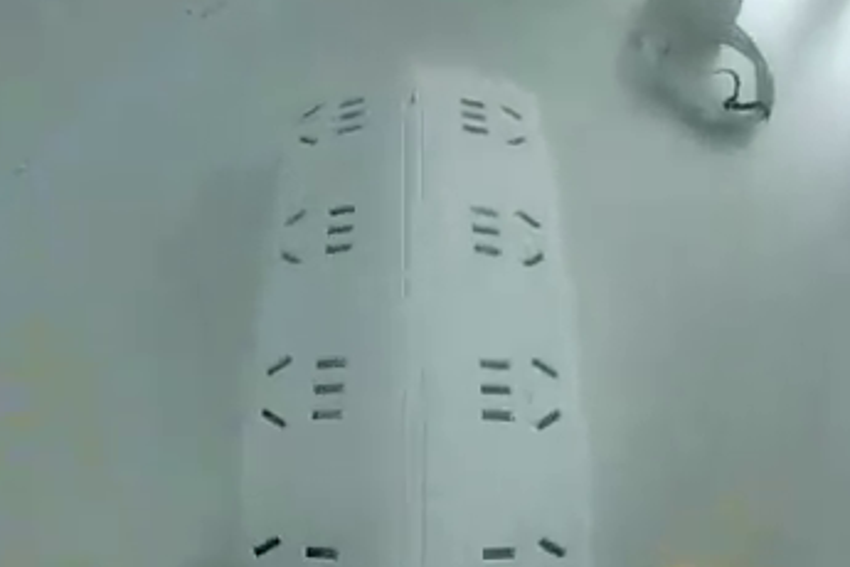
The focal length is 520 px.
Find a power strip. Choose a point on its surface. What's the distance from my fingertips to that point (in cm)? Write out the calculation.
Where the fingertips would meet: pixel (363, 543), depth ≈ 12.4 cm
Power strip: pixel (407, 407), depth ≈ 12.2 cm
Ahead = object depth - fingertip depth = 12.2 - 12.4 = -0.2 cm
Right of the fingertips ≈ 1.1 cm
Down from the fingertips ≈ -3.5 cm
Straight-line distance = √(ahead² + right² + down²) = √((-0.2)² + 1.1² + (-3.5)²) = 3.7 cm
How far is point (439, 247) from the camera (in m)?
0.13
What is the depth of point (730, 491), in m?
0.14
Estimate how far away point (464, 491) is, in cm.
11.6
